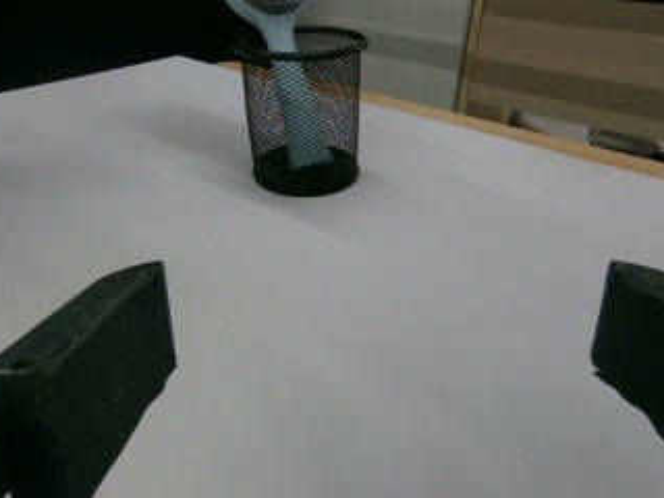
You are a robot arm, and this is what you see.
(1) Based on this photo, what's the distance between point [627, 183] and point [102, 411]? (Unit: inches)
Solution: around 15.5 in
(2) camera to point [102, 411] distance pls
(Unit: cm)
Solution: around 6.8 cm
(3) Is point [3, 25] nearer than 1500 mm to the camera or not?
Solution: yes
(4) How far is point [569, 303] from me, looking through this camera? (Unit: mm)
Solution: around 234 mm
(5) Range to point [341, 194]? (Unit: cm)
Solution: around 33.0 cm
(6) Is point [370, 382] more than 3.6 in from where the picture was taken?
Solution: yes
